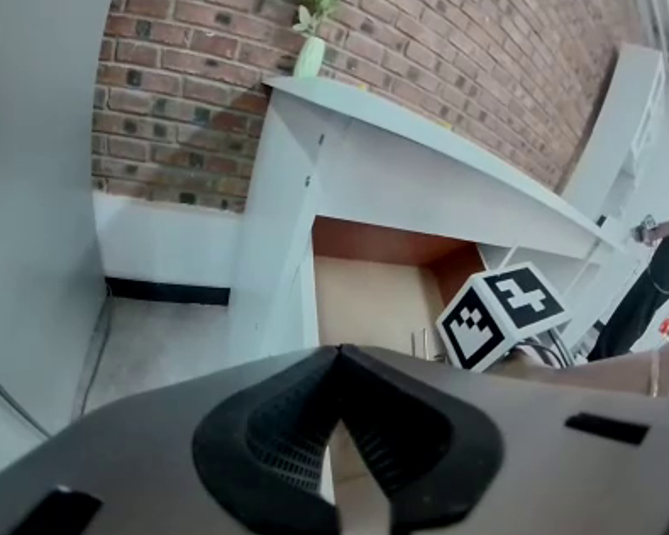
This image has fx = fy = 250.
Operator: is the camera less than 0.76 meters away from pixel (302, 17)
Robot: Yes
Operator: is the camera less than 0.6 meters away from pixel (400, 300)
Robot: Yes
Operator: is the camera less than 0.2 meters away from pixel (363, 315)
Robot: No
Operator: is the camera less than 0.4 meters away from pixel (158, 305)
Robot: No
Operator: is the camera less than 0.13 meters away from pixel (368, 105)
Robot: Yes
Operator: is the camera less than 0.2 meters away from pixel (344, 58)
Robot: No
